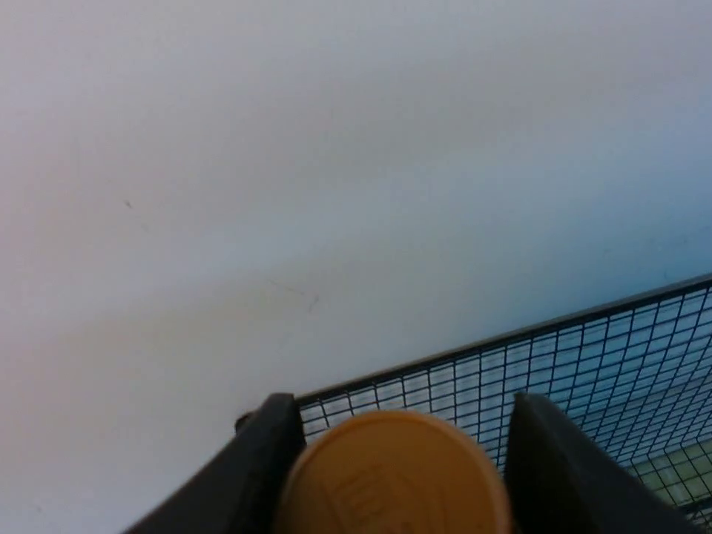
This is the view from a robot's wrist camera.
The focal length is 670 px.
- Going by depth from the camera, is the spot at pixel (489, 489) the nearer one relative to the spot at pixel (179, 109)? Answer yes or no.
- yes
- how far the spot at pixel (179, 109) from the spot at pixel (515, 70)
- I'd say 93 millimetres.
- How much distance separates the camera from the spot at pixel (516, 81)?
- Approximately 193 millimetres.
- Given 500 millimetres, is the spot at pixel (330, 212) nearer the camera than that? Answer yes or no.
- yes
